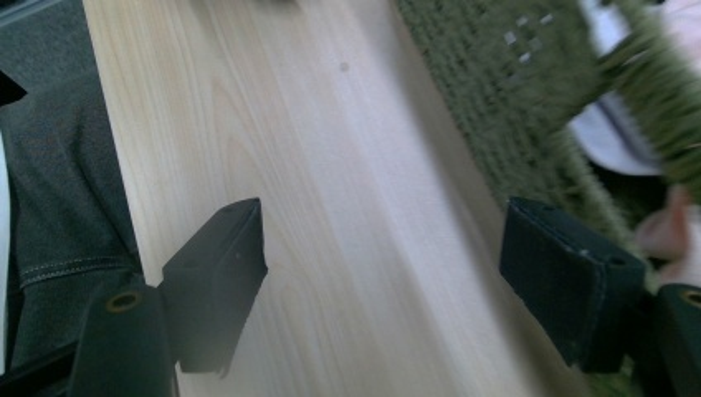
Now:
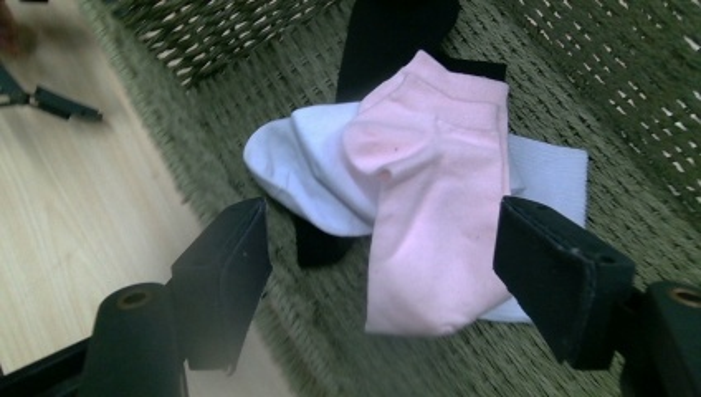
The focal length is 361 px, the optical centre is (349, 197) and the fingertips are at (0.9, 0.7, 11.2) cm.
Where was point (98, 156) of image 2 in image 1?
[280, 37]
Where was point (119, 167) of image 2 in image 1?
[303, 54]
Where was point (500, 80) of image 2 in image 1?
out of view
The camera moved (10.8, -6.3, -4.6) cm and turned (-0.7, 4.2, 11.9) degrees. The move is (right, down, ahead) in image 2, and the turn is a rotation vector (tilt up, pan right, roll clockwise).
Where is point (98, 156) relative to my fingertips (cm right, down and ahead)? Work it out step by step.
In image 1: (280, 37)
Lens distortion: small
With the camera's turn undone = (280, 37) rotated by (0.7, -4.2, -11.9) degrees = (219, 49)
Disparity in x = 219 - 98 = 121 px
Pixels from centre = 219 - 349 = -130 px
Depth = (focal length × move right - pixels from centre × move ahead) / disparity = (361 × 10.8 - (-130) × (-4.6)) / 121 = (3898.8 - 598) / 121 = 3300.8 / 121 = 27.3 cm
Right of the camera ≈ -19.2 cm
Down from the camera ≈ -3.2 cm
Offset = (right, down, depth) - fingertips = (-19.2, -3.2, 27.3) - (0.9, 0.7, 11.2) = (-20.1, -3.9, 16.1) cm
Between the fingers? no
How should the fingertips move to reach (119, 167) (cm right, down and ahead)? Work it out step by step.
In image 1: (303, 54)
Lens distortion: small
With the camera's turn undone = (303, 54) rotated by (0.7, -4.2, -11.9) degrees = (246, 62)
Disparity in x = 246 - 119 = 127 px
Pixels from centre = 246 - 349 = -103 px
Depth = (focal length × move right - pixels from centre × move ahead) / disparity = (361 × 10.8 - (-103) × (-4.6)) / 127 = (3898.8 - 473.8) / 127 = 3425 / 127 = 27.0 cm
Right of the camera ≈ -17.4 cm
Down from the camera ≈ -2.3 cm
Offset = (right, down, depth) - fingertips = (-17.4, -2.3, 27.0) - (0.9, 0.7, 11.2) = (-18.3, -3.0, 15.8) cm
Between the fingers? no
